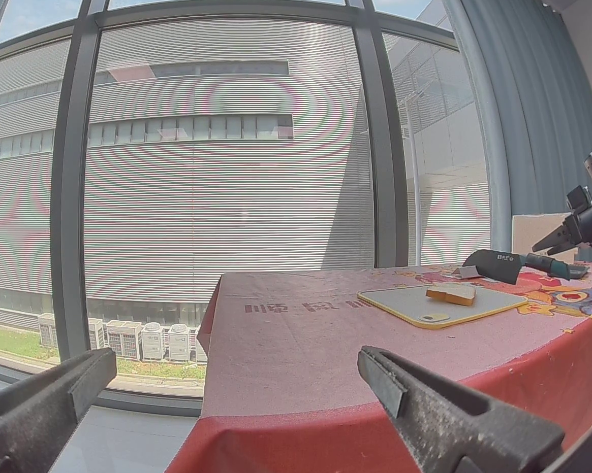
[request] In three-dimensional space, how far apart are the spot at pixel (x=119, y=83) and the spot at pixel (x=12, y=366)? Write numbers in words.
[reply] one hundred sixty-three centimetres
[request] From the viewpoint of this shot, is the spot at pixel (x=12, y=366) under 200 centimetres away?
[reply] yes
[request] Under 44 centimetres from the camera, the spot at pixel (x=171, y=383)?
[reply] no
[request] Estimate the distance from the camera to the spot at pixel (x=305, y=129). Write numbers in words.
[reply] one hundred nineteen centimetres
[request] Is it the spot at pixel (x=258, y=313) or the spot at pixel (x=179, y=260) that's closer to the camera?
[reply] the spot at pixel (x=258, y=313)
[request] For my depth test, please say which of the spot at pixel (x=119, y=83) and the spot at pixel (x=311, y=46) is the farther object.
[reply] the spot at pixel (x=311, y=46)
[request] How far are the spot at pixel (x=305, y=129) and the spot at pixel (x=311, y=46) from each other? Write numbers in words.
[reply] forty-six centimetres
